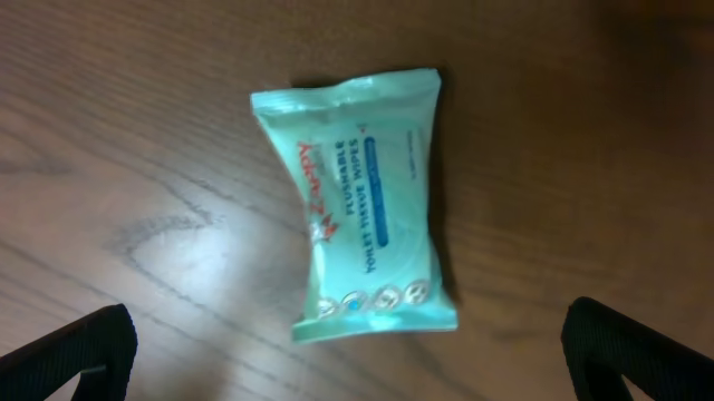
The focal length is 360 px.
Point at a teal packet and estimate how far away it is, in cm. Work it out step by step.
Location: (348, 129)
Opposite edges: (345, 82), (365, 332)
Size in pixels = sqrt((365 - 345)^2 + (332 - 82)^2) = 251 px
Real size: about 12.2 cm
Depth = focal length * real size / size in pixels = 360 * 12.2 / 251 = 17.5 cm
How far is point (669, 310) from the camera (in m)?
0.20
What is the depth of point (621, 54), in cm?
17.8
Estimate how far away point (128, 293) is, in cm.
21.4
